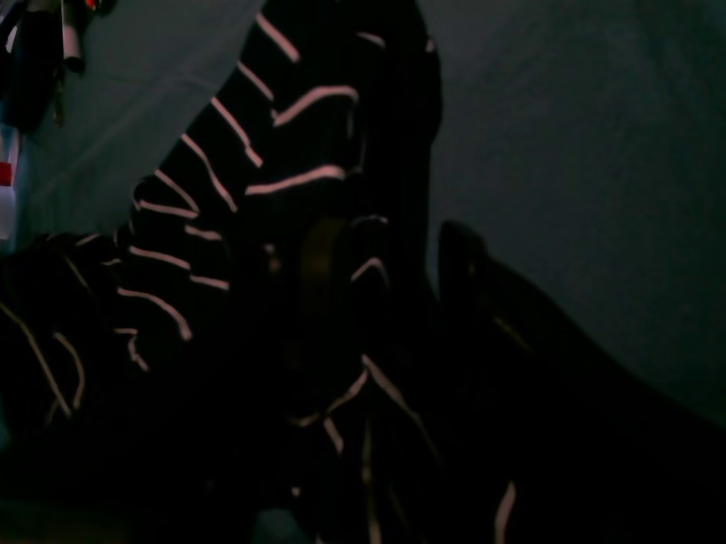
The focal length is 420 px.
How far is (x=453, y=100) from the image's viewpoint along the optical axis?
17.1 cm

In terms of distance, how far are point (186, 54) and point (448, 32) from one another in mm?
228

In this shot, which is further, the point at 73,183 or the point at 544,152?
the point at 73,183

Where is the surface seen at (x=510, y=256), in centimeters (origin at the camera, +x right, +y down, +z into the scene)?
(5.6, -0.6, 15.2)

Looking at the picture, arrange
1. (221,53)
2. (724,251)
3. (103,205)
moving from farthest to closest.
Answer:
1. (103,205)
2. (221,53)
3. (724,251)

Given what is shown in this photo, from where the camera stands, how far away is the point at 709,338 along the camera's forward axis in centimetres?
11.1

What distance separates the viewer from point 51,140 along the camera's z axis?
0.503 metres

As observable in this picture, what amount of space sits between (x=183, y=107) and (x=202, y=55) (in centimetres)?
4.0

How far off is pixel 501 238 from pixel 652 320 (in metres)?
0.057

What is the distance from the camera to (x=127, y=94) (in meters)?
0.379

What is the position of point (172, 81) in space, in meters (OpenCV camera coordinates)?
(-0.145, -0.147, 0.329)

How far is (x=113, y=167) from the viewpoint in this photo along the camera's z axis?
0.388 m

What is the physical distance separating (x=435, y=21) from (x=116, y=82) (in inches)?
13.45

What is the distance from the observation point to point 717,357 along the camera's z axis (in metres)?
0.110

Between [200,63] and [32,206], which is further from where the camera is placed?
[32,206]

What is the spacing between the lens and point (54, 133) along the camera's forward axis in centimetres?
49.7

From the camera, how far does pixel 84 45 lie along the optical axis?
45.7 centimetres

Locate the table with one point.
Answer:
(625, 152)
